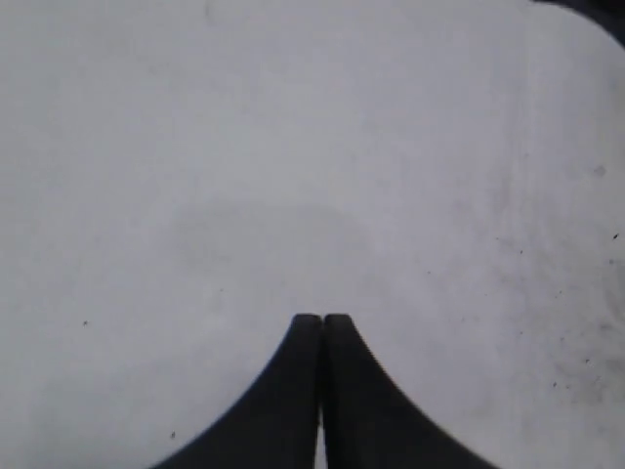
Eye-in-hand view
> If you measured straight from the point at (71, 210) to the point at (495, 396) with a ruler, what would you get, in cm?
19.9cm
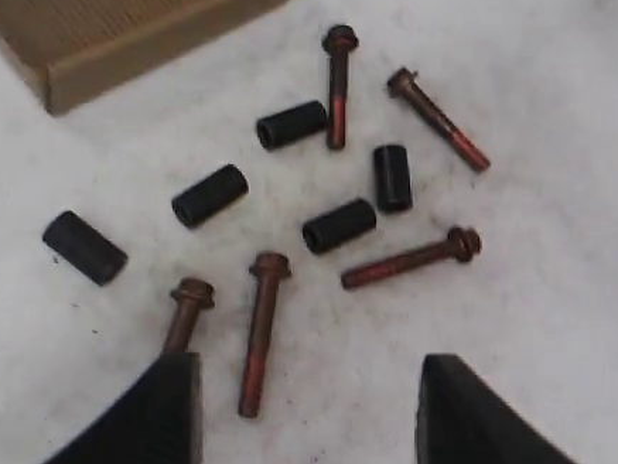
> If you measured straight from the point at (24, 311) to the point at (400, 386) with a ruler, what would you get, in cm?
16.8cm
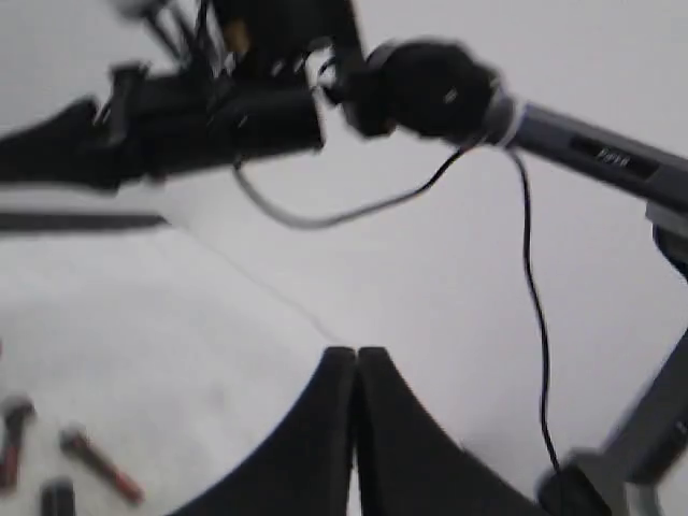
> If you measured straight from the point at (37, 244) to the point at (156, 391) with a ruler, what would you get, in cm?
19.5cm
